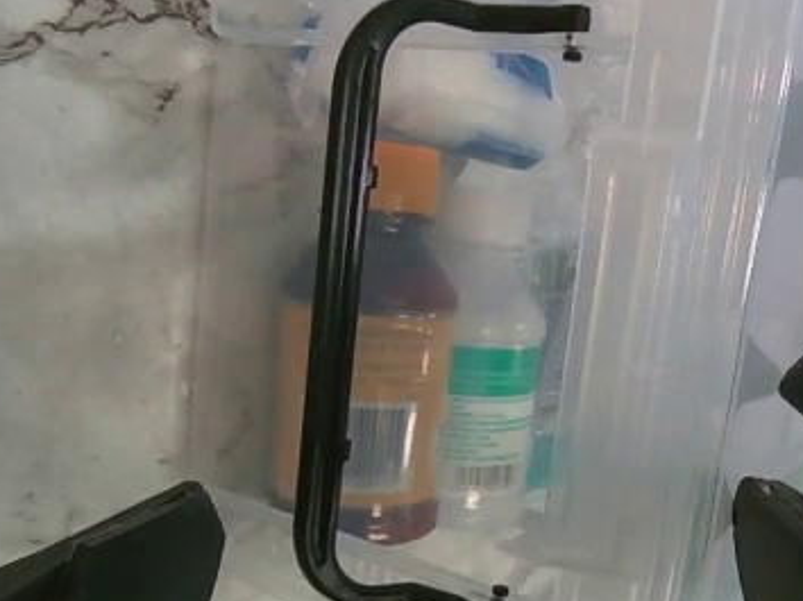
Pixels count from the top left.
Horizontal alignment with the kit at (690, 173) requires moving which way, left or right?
right

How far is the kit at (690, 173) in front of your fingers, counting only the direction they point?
about 2.9 centimeters

